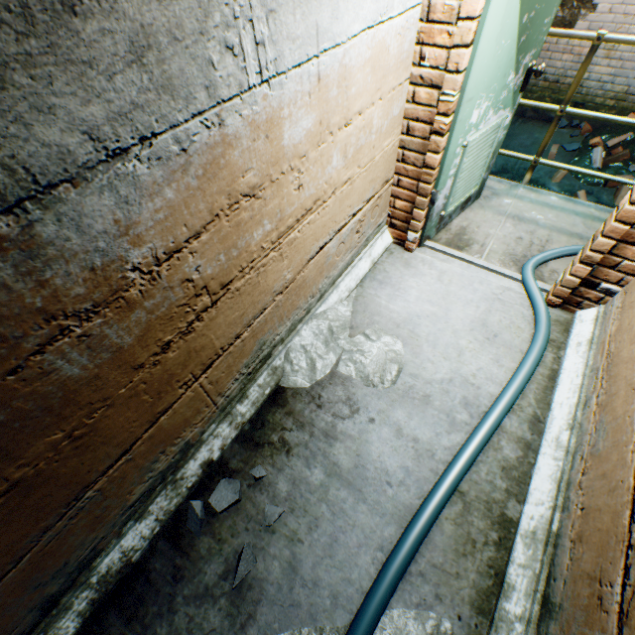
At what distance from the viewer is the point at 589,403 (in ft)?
5.75

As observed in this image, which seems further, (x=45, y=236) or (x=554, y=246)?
(x=554, y=246)

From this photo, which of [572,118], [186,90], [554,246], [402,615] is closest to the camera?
[186,90]

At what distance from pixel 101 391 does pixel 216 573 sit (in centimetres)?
114

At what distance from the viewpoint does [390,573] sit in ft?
4.80

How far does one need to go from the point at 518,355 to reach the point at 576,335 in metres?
0.43

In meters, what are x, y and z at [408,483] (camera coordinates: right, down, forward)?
(0.50, 0.92, 1.77)

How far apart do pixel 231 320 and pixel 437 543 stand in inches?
59.7

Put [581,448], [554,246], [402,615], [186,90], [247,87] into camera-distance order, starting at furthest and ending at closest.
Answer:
[554,246] > [581,448] > [402,615] > [247,87] > [186,90]

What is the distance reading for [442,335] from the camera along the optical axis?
233cm

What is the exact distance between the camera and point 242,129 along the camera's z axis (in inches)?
43.1

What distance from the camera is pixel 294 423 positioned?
199 cm

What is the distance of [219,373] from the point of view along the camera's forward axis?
1.66 m

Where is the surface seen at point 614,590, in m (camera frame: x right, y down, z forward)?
(0.97, 0.89, 1.03)

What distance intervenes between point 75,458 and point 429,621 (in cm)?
163

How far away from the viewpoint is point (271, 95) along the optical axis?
1133 millimetres

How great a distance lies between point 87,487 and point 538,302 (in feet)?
9.49

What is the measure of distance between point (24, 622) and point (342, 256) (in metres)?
2.40

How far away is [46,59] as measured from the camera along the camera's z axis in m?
0.63

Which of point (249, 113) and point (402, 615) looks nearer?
point (249, 113)

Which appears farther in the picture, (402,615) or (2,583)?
(402,615)

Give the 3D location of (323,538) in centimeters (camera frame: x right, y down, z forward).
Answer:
(3, 114, 163)

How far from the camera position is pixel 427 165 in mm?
2240
